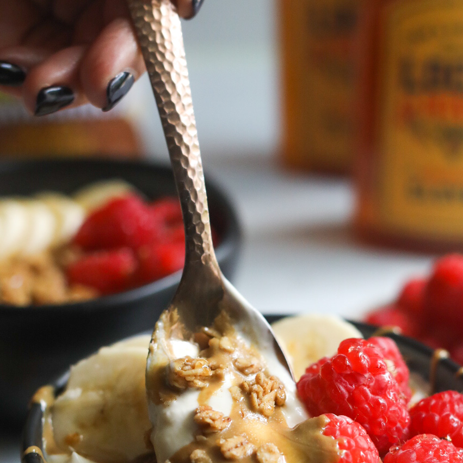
> i need the depth for the raspberry at <357, 391>
Report lengths in metres.
0.378
> i need the depth for the sliced banana at <105, 406>
Report lengths in metres.
0.396
> i need the depth for the point at <141, 223>
Report lengths in metres.
0.528
> i need the depth for the point at <199, 412>
Report lengths in metres.
0.369
> i need the depth for the point at <6, 392>
Report lengths in metres.
0.484
> i need the depth for the point at <147, 27>
Report lengths in metres.
0.417
